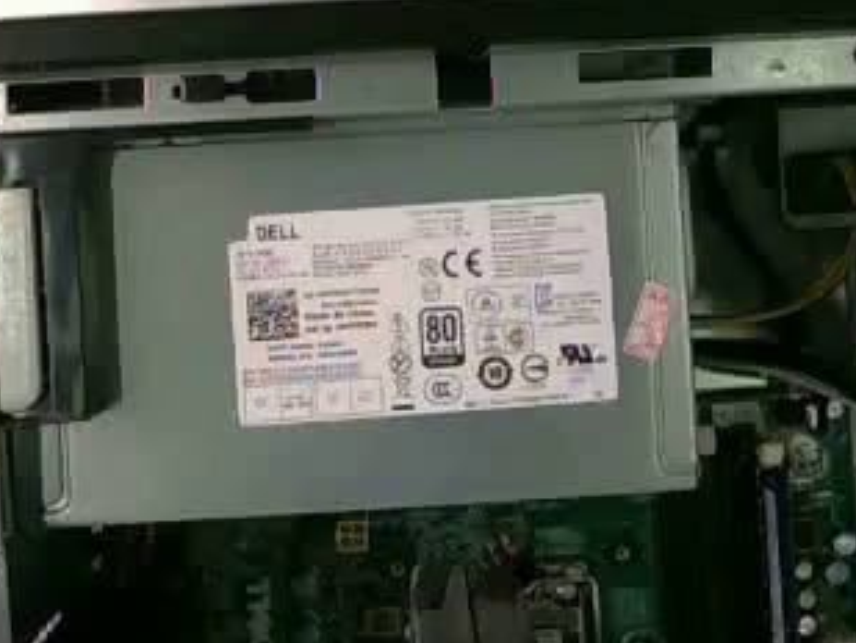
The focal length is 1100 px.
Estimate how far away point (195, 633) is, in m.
0.36
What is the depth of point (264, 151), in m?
0.22
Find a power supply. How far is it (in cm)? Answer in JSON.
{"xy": [375, 333], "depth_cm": 22.3}
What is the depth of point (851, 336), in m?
0.37
